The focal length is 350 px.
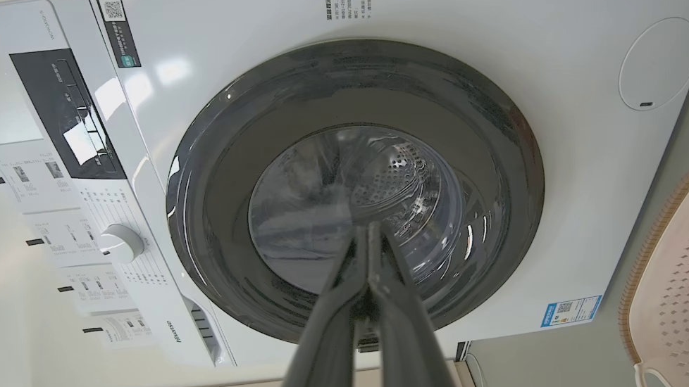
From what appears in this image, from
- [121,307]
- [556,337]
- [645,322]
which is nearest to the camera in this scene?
[645,322]

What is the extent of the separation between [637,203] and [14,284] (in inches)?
58.98

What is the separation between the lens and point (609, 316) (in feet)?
1.962

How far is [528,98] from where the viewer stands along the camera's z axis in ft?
1.213

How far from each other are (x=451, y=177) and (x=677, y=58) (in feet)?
0.952

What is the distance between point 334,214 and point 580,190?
0.343m

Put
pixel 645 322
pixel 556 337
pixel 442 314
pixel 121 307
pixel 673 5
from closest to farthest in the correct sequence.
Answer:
1. pixel 673 5
2. pixel 645 322
3. pixel 442 314
4. pixel 556 337
5. pixel 121 307

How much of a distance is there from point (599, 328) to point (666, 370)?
0.924 feet

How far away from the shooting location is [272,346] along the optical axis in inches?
24.48

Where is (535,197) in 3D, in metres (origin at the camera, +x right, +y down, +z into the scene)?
(0.233, 0.006, 0.406)

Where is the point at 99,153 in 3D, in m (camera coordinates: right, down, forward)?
(-0.294, -0.049, 0.419)

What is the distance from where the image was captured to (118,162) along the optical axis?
42.5 centimetres

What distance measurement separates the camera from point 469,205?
43.4 centimetres

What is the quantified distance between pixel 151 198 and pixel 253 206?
0.433ft

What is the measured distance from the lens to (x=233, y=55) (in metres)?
0.352

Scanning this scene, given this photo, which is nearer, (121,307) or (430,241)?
(430,241)

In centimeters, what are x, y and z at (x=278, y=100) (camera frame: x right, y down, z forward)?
(-6.5, -9.2, 33.8)

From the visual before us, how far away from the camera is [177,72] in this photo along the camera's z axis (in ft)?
1.185

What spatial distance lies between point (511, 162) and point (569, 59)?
127 millimetres

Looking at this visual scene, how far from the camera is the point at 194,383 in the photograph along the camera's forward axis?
127.5 centimetres

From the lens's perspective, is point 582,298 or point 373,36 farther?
point 582,298

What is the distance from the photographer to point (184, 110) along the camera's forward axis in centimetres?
38.4

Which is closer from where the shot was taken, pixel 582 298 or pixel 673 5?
pixel 673 5
